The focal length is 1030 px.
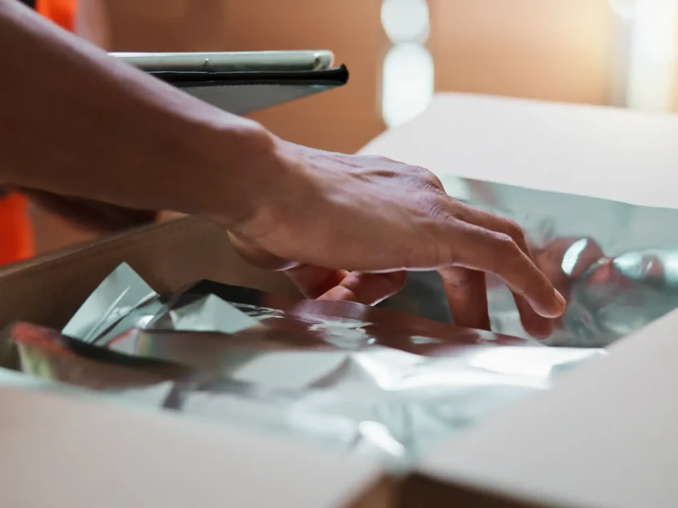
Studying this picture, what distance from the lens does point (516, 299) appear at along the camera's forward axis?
0.64m

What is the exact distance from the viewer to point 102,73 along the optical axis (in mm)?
447

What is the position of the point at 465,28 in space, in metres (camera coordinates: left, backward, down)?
(-0.14, -1.17, -0.25)

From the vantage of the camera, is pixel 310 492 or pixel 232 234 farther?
pixel 232 234

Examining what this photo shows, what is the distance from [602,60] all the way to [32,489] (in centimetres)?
92

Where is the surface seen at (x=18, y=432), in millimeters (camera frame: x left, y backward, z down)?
(108, -341, 61)

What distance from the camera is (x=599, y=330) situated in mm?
682

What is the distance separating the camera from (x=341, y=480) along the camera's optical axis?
31 cm

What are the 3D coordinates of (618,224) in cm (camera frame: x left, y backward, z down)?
(-18, -69, -2)

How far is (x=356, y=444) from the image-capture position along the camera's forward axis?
0.37 meters

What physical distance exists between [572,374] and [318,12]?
0.92 m

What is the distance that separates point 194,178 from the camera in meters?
0.47

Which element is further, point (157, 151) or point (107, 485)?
point (157, 151)

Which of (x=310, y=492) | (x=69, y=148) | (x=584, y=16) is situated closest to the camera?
(x=310, y=492)

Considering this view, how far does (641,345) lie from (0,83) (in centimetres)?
28

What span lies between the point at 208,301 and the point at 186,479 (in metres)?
0.21

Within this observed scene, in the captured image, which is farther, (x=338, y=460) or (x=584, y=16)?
(x=584, y=16)

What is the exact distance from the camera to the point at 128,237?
0.59 m

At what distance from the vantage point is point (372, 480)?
0.31 meters

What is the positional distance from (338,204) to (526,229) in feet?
0.75

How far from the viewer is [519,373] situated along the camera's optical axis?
18.6 inches

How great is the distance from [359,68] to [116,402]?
0.91m

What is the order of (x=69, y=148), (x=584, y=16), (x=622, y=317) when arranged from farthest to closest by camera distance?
(x=584, y=16) > (x=622, y=317) > (x=69, y=148)
